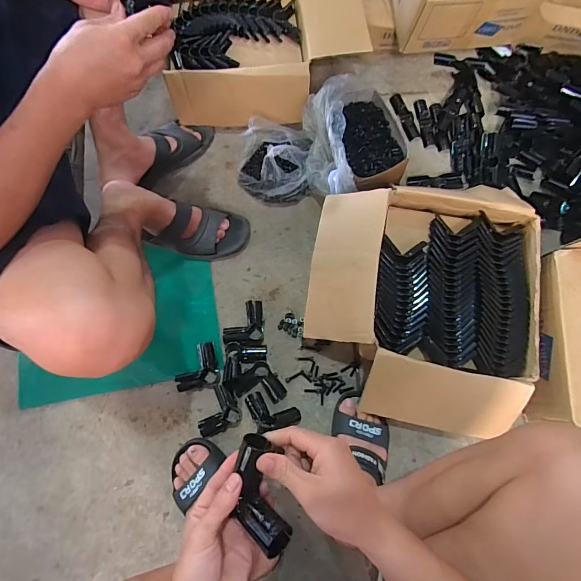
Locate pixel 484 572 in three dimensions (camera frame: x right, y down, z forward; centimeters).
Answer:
(18.8, 27.3, 36.4)

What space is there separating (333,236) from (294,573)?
60.6cm

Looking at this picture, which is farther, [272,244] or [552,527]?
[272,244]

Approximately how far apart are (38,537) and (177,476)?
10.63 inches

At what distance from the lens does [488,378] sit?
1.975 feet

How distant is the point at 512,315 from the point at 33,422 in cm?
91.4

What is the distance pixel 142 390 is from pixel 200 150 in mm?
549

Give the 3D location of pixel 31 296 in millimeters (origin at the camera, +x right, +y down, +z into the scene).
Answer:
(-274, 6, 397)

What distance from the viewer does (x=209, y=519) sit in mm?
359

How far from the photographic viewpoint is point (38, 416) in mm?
724

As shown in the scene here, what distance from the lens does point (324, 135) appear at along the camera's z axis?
2.601ft

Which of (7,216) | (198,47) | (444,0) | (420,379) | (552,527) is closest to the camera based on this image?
(552,527)

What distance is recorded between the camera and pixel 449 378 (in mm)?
617

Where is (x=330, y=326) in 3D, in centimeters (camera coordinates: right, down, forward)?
(7.2, 6.6, 68.6)

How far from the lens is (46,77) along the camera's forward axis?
1.312 ft

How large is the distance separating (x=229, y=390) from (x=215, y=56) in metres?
0.719

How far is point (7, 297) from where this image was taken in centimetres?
40.1

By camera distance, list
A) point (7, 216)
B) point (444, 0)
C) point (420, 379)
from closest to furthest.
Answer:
point (7, 216) → point (420, 379) → point (444, 0)

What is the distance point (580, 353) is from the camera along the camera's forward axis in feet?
1.986

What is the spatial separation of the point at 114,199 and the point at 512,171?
0.856m

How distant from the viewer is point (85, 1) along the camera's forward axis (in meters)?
0.492

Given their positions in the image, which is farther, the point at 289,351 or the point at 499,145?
the point at 499,145

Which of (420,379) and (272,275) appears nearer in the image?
(420,379)
